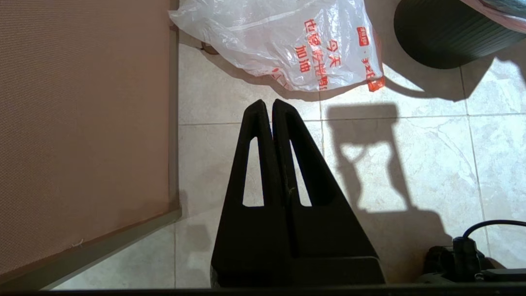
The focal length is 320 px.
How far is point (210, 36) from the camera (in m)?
0.622
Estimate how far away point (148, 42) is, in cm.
53.8
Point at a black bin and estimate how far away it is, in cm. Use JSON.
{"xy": [440, 33], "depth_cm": 57.0}
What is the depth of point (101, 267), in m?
0.634
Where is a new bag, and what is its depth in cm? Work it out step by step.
Pixel: (284, 24)
Edges: (170, 18), (368, 18)
Span in pixels = 368 - 170 = 198 px
Physical span: about 38.0 cm
Distance from the camera = focal length * physical span / span in pixels = 320 * 38.0 / 198 = 61.4 cm
